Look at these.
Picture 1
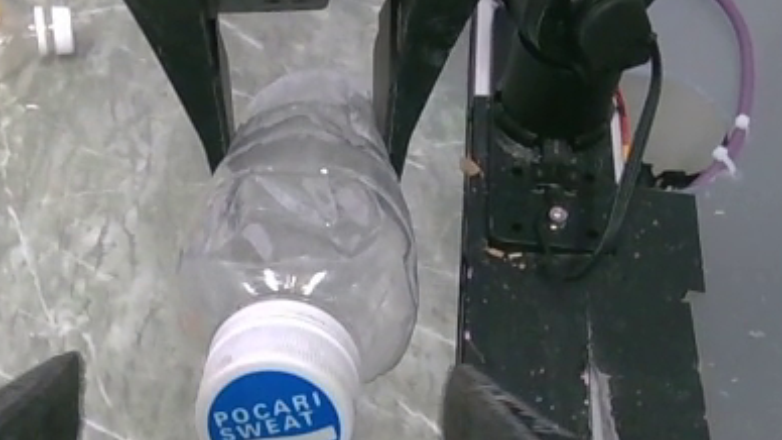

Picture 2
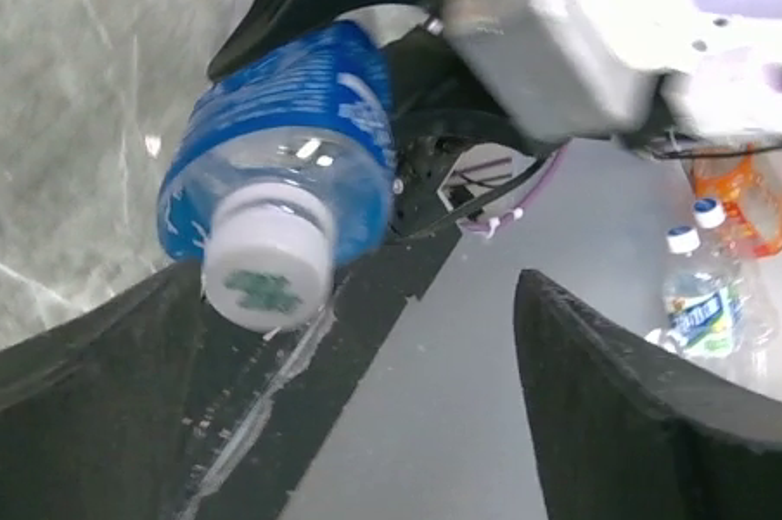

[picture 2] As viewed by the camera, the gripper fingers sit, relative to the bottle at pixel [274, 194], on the right.
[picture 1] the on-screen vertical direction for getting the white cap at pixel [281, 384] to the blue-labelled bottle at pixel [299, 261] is up
